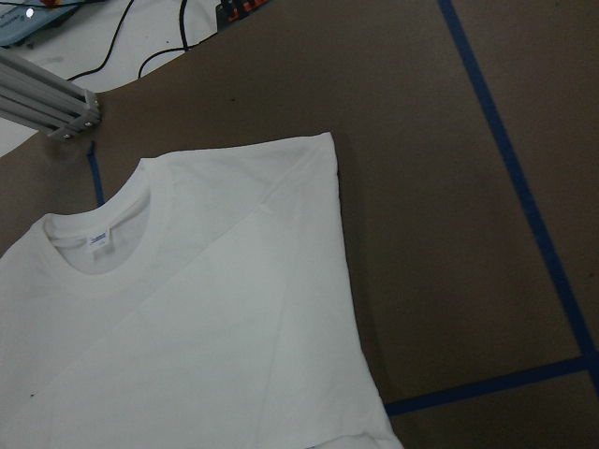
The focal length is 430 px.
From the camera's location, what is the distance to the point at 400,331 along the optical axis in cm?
35.7

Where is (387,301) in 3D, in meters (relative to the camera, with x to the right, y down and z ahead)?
(0.072, 0.066, 0.363)

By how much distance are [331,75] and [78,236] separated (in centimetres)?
33.0

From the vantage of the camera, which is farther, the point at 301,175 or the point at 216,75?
the point at 216,75

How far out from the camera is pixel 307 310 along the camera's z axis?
38.4cm

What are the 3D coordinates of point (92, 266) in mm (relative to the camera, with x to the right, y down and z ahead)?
(-230, 47, 477)

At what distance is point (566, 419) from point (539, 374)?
0.112 feet

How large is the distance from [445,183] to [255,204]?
0.570 feet

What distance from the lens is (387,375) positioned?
0.355m

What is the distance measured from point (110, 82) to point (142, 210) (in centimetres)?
28.9

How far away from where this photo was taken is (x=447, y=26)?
1.232 ft

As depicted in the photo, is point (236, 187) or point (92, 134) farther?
point (92, 134)

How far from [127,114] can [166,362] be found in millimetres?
273

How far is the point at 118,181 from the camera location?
47.9 centimetres

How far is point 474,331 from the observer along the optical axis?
0.337 m

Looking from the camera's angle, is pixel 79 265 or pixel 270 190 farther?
pixel 79 265

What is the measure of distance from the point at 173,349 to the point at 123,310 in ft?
0.246

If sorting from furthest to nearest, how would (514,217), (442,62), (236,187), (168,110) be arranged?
(168,110) → (236,187) → (442,62) → (514,217)

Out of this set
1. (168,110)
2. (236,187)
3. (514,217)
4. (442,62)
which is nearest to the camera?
(514,217)

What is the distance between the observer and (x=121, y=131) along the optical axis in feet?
1.594

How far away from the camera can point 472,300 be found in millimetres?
341

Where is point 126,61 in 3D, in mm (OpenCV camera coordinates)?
(-256, -239, 637)

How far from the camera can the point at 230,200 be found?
1.403 ft
